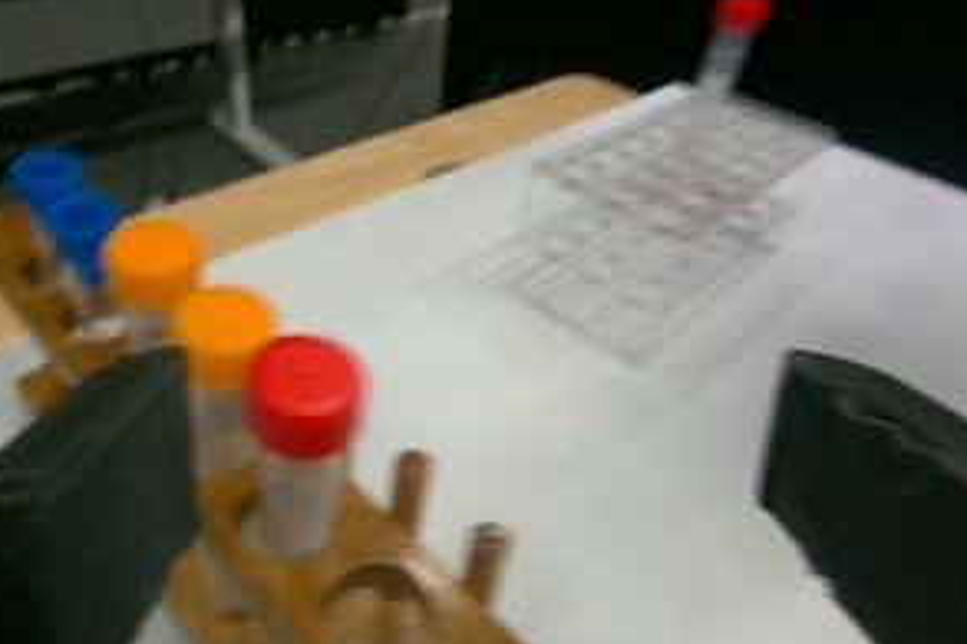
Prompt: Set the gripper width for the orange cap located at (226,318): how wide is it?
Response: Best guess: 19 mm.

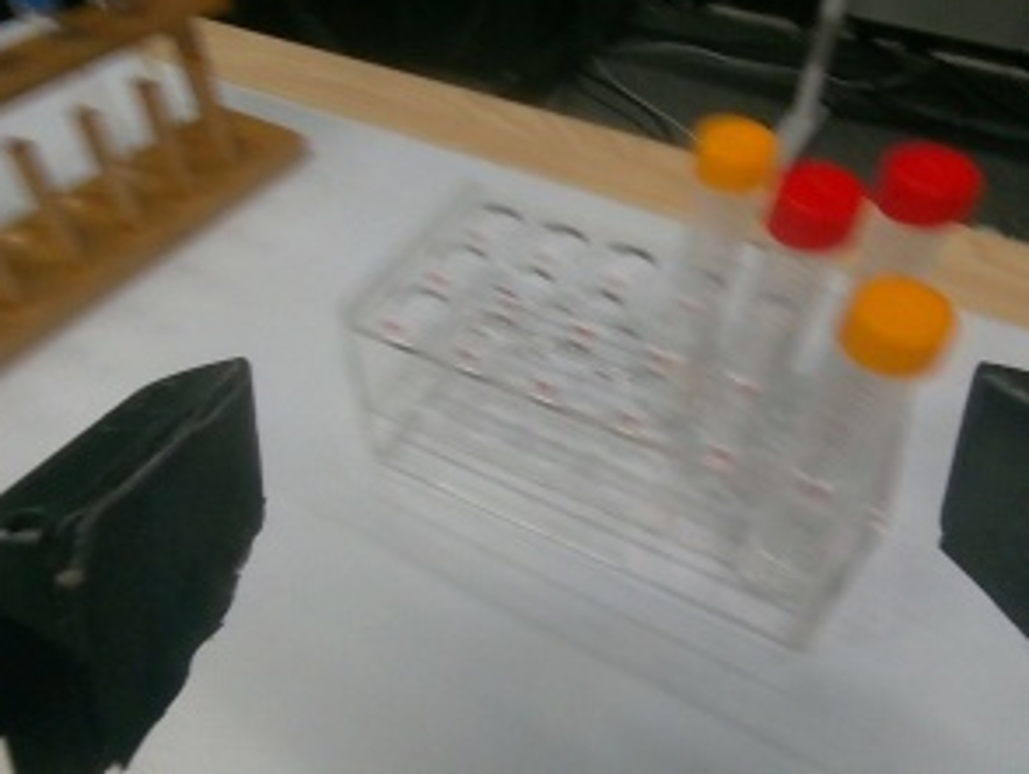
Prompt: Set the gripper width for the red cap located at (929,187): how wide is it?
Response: Best guess: 22 mm.

